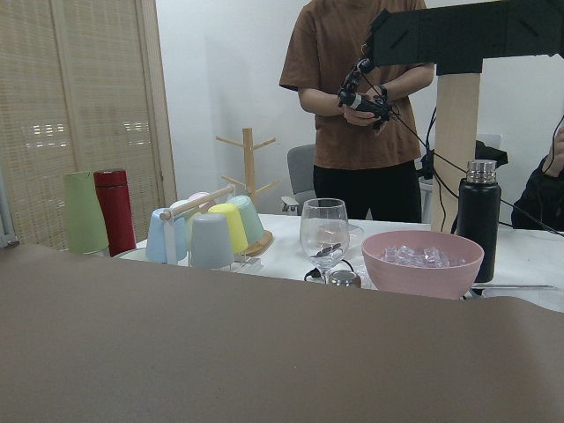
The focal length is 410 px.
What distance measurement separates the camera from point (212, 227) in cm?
68.3

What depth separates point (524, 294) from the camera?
2.104 ft

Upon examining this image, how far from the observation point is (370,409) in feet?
1.06

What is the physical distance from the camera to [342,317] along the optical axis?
0.46m

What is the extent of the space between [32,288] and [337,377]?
458 millimetres

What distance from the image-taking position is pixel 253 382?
36.2 centimetres

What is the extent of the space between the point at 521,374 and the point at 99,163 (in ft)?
5.38

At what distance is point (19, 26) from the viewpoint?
4.285 feet

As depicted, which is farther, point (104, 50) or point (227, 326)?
point (104, 50)

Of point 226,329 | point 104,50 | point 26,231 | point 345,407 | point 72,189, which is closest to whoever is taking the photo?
point 345,407

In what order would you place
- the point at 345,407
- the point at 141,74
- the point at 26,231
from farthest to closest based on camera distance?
1. the point at 141,74
2. the point at 26,231
3. the point at 345,407

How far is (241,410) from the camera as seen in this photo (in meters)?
0.33

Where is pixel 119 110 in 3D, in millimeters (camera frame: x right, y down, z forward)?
(-686, -435, 1725)

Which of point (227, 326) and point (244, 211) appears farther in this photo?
point (244, 211)

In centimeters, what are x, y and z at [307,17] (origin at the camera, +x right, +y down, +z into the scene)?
(8.5, -67.8, 141.2)

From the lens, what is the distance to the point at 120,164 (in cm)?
175.2

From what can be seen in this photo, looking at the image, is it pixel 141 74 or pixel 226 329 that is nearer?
pixel 226 329

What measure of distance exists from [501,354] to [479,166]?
44.7 cm

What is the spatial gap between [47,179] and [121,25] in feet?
2.38

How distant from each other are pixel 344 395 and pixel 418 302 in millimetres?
191

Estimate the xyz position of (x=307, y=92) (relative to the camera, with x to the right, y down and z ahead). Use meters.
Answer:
(0.087, -0.424, 1.437)

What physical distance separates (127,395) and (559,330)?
1.393 feet

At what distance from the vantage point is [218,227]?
68.8 centimetres
